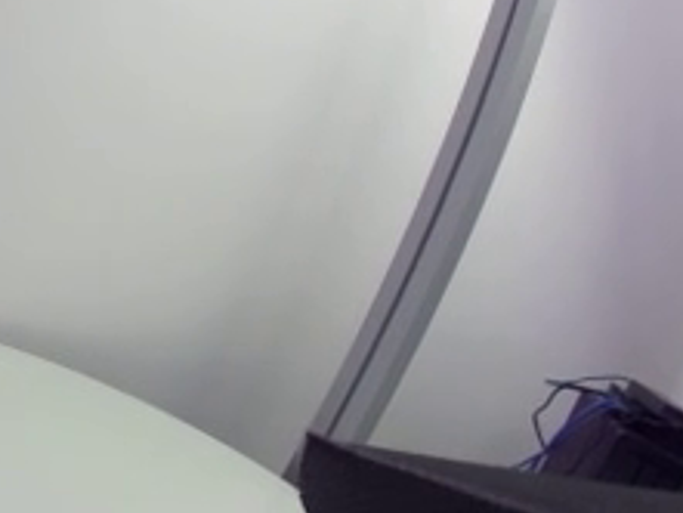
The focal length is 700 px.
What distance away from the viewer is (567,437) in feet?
3.536

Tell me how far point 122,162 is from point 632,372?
132.2 cm

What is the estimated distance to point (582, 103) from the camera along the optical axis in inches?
46.88

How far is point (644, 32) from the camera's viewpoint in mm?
1251

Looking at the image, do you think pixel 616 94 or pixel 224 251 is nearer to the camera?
pixel 224 251

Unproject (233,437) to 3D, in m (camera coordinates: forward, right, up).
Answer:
(1.009, -0.152, -0.266)

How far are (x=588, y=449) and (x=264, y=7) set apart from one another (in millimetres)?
788

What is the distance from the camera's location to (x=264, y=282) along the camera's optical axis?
3.122 feet

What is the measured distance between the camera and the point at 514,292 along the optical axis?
1.227 meters

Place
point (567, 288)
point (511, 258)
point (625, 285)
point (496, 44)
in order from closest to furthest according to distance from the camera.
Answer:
point (496, 44) → point (511, 258) → point (567, 288) → point (625, 285)

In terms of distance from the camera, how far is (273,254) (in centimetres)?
94.4

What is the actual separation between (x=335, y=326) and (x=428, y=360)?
0.206m

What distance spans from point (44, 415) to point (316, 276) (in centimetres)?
45.8

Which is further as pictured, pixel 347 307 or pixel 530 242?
pixel 530 242

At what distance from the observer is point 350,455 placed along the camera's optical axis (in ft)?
0.311

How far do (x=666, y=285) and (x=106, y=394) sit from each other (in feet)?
4.361

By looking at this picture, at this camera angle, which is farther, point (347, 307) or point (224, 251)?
point (347, 307)

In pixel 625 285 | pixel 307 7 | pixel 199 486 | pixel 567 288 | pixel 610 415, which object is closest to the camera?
pixel 199 486

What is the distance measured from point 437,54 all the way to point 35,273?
24.95 inches

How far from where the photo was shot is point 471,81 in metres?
0.771

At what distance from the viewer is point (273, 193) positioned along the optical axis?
2.999ft

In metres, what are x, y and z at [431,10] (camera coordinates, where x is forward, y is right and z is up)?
(0.966, 0.145, 0.343)

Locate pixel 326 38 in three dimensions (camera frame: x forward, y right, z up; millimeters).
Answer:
(888, -9, 279)
